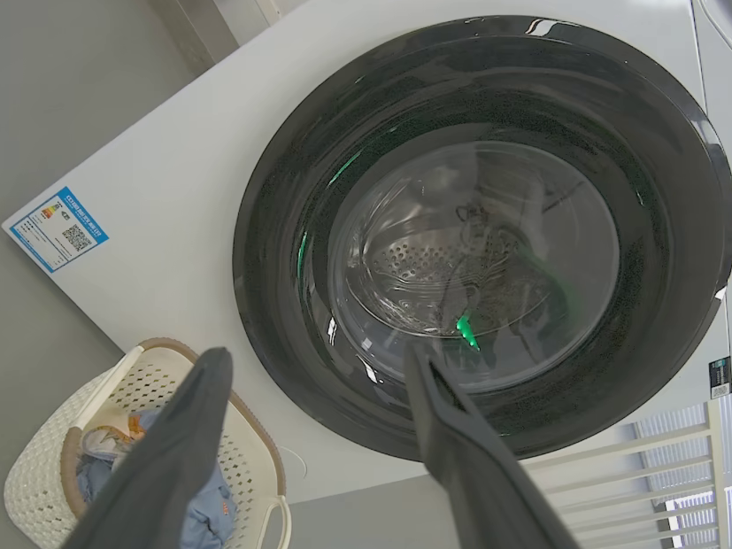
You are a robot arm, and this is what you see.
[request] is there a white rack here
(yes/no)
[reply] yes
